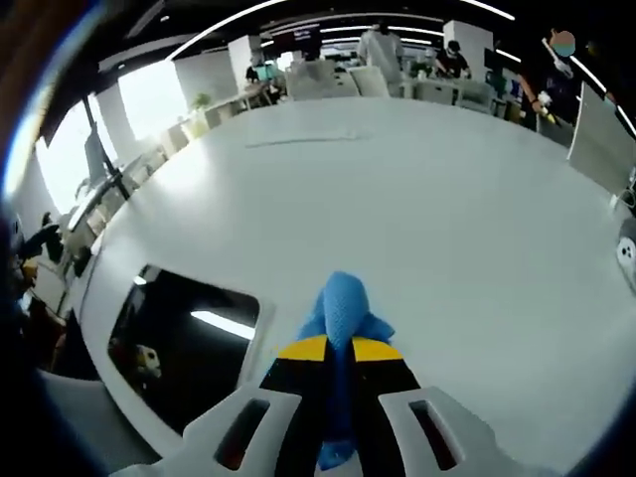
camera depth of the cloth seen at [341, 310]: 114 millimeters.
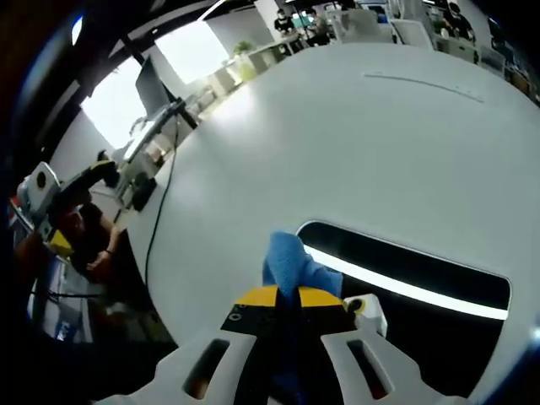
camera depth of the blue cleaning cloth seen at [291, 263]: 112 millimeters.
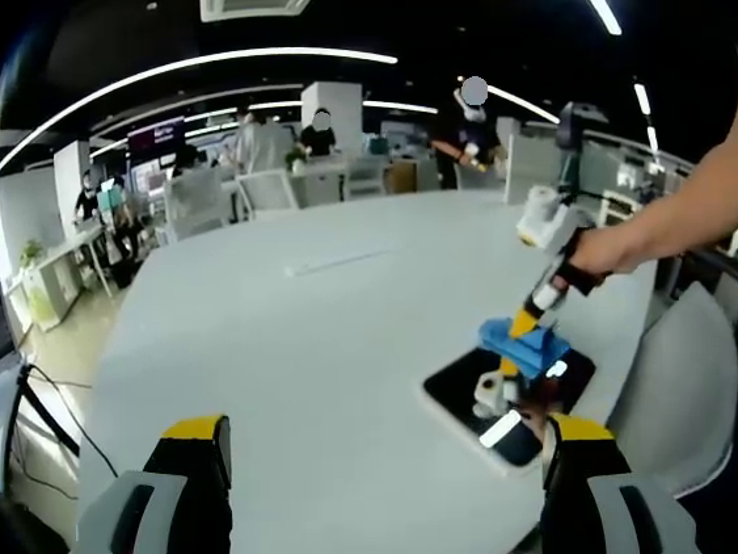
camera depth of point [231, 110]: 4685 millimeters.
